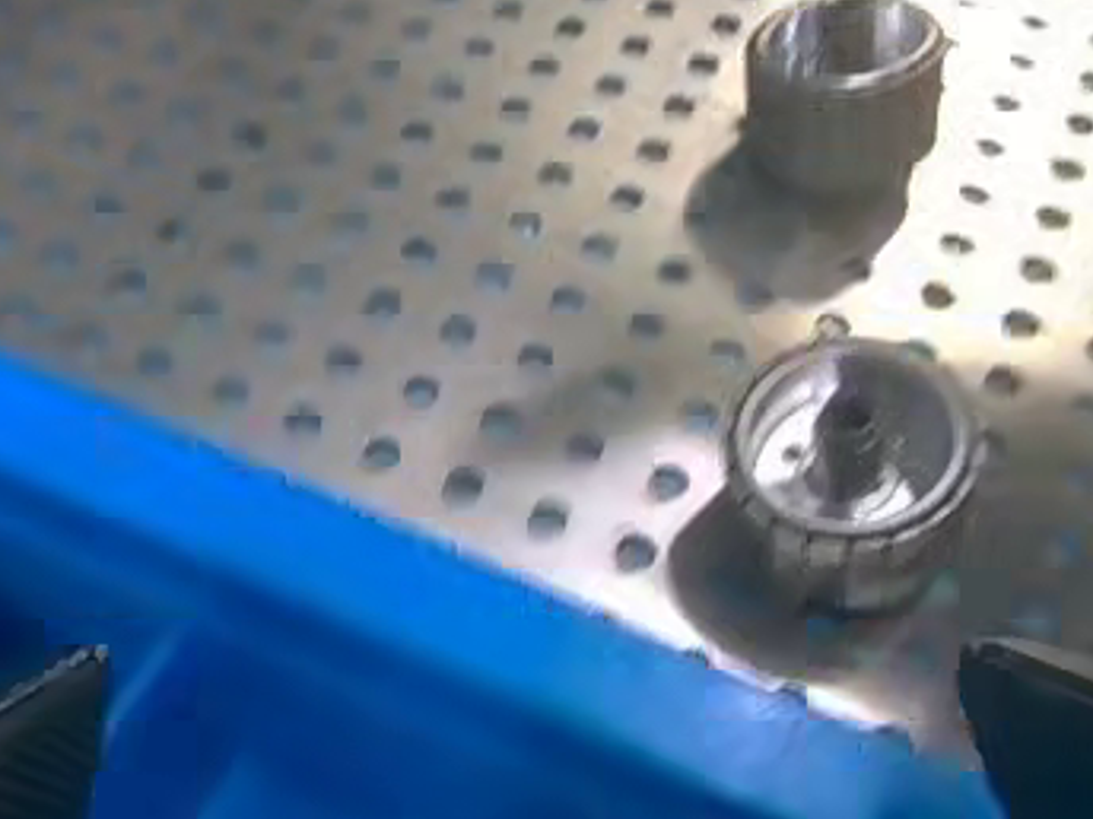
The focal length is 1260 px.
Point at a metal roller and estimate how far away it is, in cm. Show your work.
Pixel: (840, 68)
Edge pixels: (751, 95), (938, 95)
Size in the image = 938 − 751 = 187 px
Physical size ≈ 3.7 cm
Distance = focal length × physical size / size in the image = 1260 × 3.7 / 187 = 24.9 cm
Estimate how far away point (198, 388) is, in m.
0.222
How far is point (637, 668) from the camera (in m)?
0.121
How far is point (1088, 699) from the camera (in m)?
0.084
